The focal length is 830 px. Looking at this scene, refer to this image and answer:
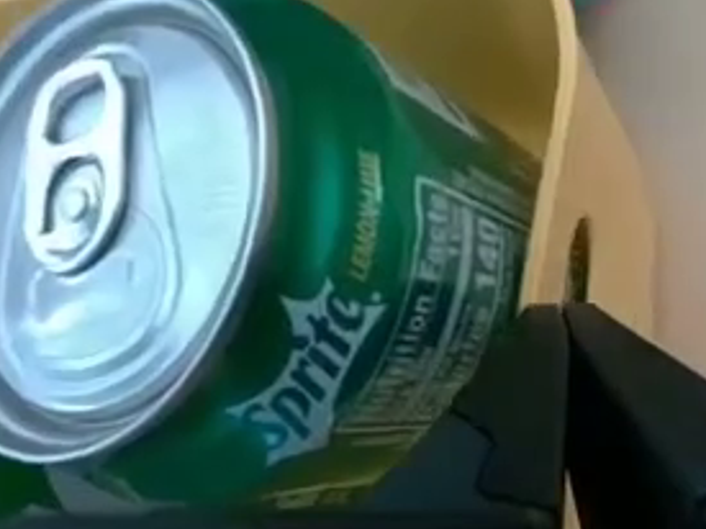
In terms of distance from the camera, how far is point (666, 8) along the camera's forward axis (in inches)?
7.44

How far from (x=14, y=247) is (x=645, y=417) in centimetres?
8.3

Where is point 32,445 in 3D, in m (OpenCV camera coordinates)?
(-0.036, 0.020, 0.102)

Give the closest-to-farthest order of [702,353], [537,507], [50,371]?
[537,507]
[50,371]
[702,353]

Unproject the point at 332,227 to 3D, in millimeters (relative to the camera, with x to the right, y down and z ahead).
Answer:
(-2, -4, 99)

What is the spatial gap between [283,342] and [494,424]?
1.32 inches

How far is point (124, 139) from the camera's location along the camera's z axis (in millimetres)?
107

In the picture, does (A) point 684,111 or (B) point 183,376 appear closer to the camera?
(B) point 183,376

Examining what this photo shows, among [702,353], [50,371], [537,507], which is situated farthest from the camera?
[702,353]

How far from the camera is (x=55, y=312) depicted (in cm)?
10.9

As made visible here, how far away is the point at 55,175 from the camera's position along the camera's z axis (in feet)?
0.367

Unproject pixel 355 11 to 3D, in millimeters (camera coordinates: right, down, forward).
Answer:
(1, -46, 150)

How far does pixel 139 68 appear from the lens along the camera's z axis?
11.0 centimetres

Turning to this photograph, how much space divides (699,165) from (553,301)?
0.290 feet

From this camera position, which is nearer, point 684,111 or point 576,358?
point 576,358

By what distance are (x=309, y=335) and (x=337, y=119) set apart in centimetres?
2.6

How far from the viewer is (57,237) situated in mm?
110

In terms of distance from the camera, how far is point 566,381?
0.082 metres

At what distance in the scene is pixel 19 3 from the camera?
183 millimetres

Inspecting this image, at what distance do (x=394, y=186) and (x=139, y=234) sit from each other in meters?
0.031

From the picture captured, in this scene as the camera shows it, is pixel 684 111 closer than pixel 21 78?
No

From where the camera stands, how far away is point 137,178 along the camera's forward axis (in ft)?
0.348
